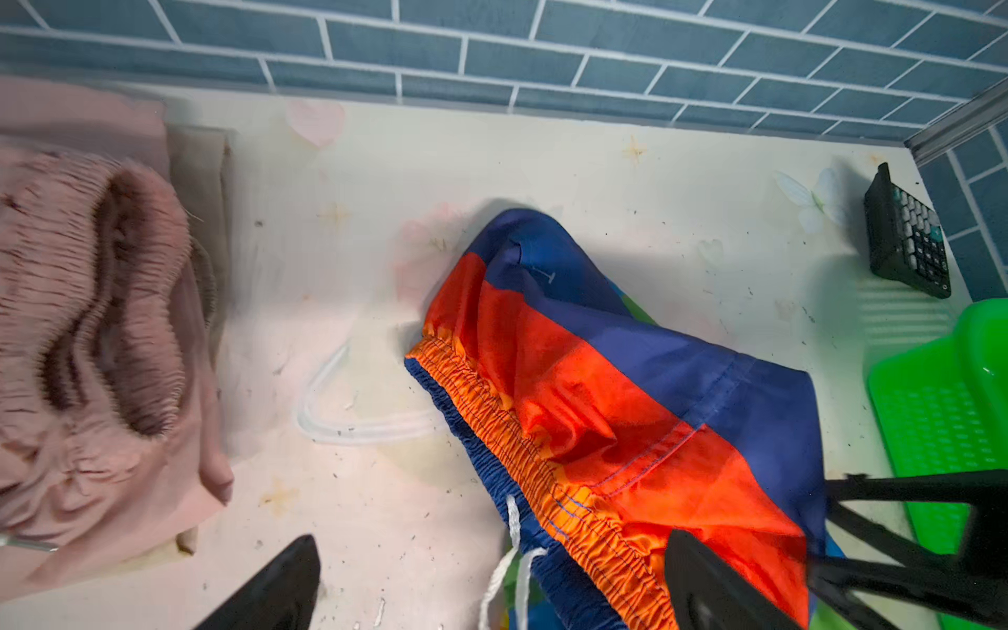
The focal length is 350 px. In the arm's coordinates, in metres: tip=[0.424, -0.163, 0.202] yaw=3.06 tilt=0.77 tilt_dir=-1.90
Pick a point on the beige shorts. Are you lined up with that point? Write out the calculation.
Beige shorts: pixel (202, 164)
Where the gripper would land if it went straight down: (429, 478)
Offset right in the image: about -0.197 m
Offset up in the image: about 0.235 m
Image right, in the arm's axes = (cos(yaw), sin(yaw)) = (cos(3.06), sin(3.06)) = (-0.997, 0.082)
Image up, in the arm's axes = (-sin(yaw), cos(yaw)) = (-0.082, -0.997)
Move = offset right * image right + offset up * image up = -0.197 * (-0.997, 0.082) + 0.235 * (-0.082, -0.997) = (0.177, -0.250) m
Goal = tip + move = (0.424, -0.163) + (0.177, -0.250) = (0.601, -0.413) m
Distance to move = sqrt(0.177^2 + (-0.250)^2) = 0.306 m
Lined up (within 0.02 m)? 0.306 >= 0.02, so no
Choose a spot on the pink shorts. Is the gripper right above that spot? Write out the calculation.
Pink shorts: pixel (81, 326)
Where the gripper would land if it went straight down: (429, 478)
Offset right in the image: about -0.191 m
Offset up in the image: about 0.081 m
Image right, in the arm's axes = (cos(yaw), sin(yaw)) = (cos(3.06), sin(3.06)) = (-0.997, 0.082)
Image up, in the arm's axes = (-sin(yaw), cos(yaw)) = (-0.082, -0.997)
Move = offset right * image right + offset up * image up = -0.191 * (-0.997, 0.082) + 0.081 * (-0.082, -0.997) = (0.184, -0.096) m
Goal = tip + move = (0.424, -0.163) + (0.184, -0.096) = (0.608, -0.259) m
Distance to move = sqrt(0.184^2 + (-0.096)^2) = 0.208 m
Lined up (within 0.02 m)? 0.208 >= 0.02, so no
